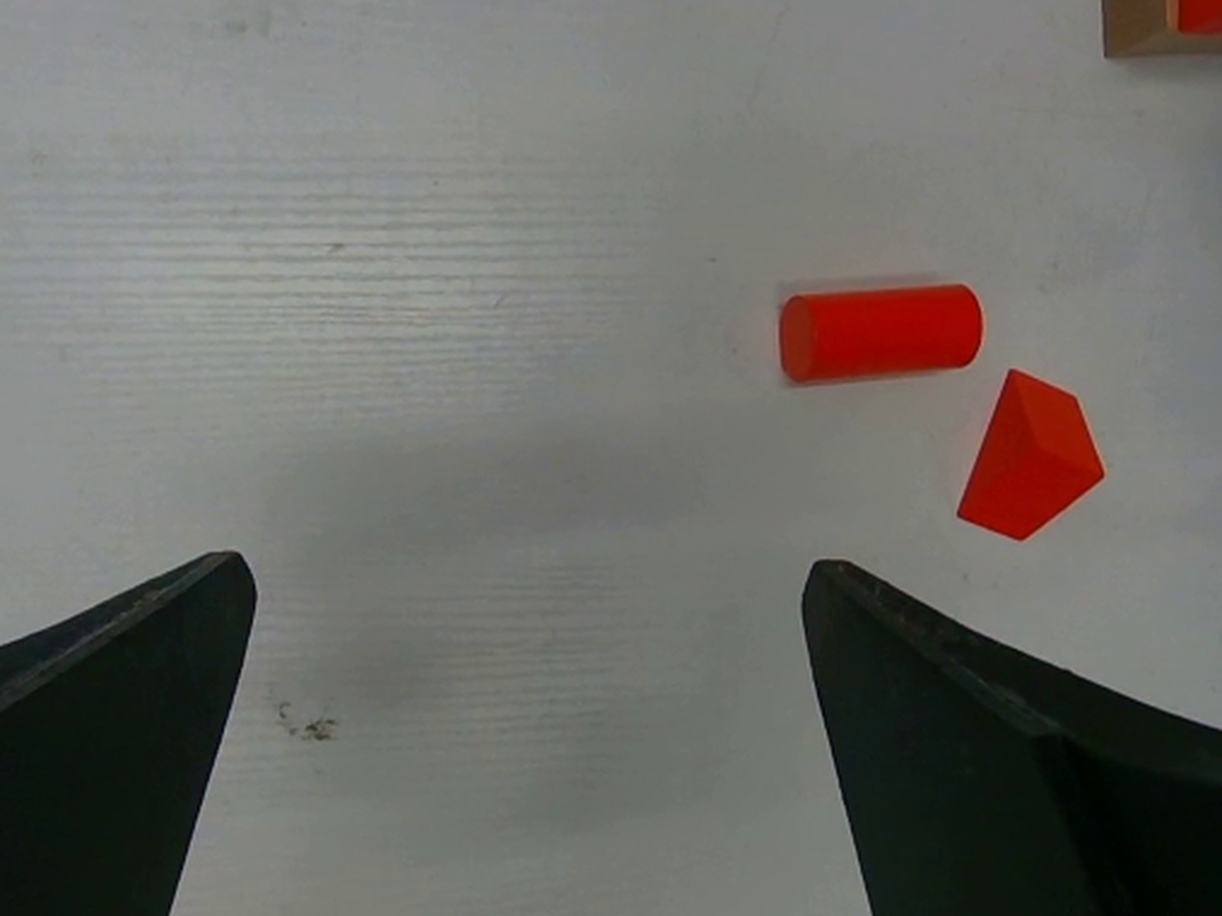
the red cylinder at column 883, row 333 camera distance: 251mm.
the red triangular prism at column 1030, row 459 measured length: 47mm.
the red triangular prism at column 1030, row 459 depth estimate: 264mm.
